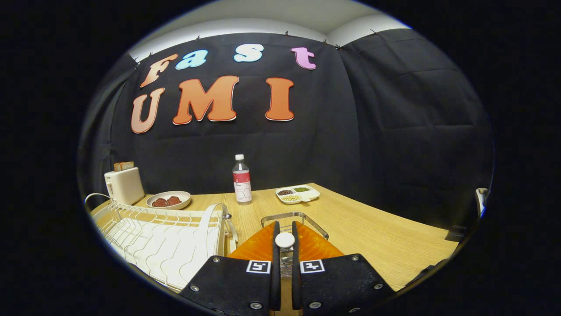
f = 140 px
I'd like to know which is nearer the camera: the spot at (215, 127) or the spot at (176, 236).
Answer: It looks like the spot at (176, 236) is nearer.
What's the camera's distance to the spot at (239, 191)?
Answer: About 45.8 cm.
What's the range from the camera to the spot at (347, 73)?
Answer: It's 75.8 cm away.
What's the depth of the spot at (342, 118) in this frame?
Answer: I'd say 77.5 cm.
